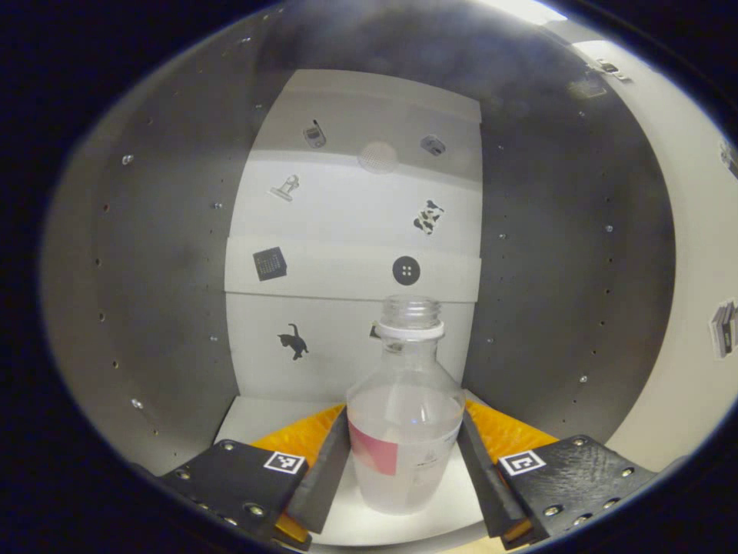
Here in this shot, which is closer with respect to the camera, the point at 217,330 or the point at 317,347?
the point at 217,330

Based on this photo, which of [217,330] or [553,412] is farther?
[217,330]

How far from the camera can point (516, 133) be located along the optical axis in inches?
9.70

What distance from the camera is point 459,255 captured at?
0.338 meters

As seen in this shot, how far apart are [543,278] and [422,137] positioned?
0.295 meters

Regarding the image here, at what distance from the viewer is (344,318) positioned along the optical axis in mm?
310

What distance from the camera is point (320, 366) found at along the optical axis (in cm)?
30.7

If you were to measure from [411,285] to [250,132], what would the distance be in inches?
13.08

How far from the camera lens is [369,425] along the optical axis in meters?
0.095

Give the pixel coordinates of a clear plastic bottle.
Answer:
[405, 415]

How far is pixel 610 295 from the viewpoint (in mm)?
134

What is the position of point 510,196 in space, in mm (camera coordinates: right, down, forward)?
(188, -127, 276)

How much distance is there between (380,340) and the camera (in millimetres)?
320

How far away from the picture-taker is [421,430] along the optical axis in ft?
0.287

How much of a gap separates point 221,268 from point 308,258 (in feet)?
0.373

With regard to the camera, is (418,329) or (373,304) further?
(373,304)

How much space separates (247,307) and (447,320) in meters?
0.277

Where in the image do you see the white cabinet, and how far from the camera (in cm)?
[257, 318], 28.8 cm

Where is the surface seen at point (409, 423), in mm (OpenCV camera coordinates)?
(15, 73, 90)
